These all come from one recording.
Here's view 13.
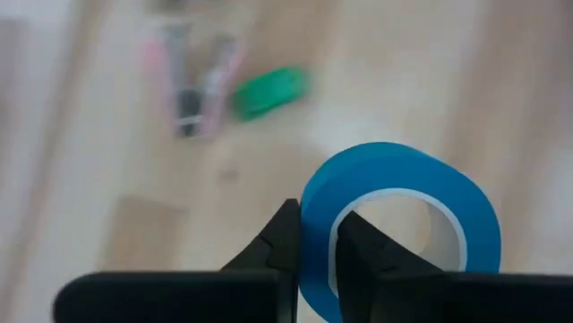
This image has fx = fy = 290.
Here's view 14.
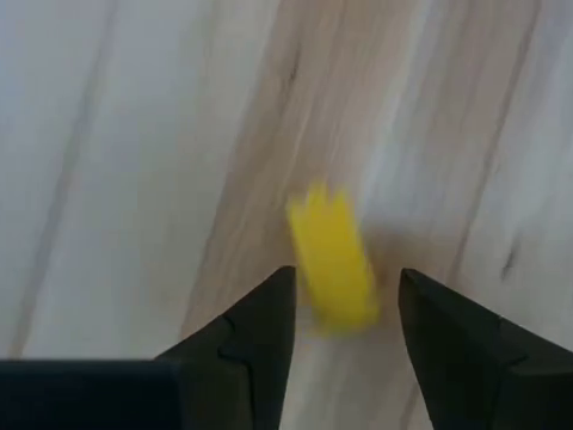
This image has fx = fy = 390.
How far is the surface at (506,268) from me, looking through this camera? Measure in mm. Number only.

121

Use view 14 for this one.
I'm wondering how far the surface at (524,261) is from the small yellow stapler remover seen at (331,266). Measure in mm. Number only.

67

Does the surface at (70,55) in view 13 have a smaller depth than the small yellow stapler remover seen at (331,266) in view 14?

No

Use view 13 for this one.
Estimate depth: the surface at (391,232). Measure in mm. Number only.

180

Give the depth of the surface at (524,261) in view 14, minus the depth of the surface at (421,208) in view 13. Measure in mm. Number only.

-61

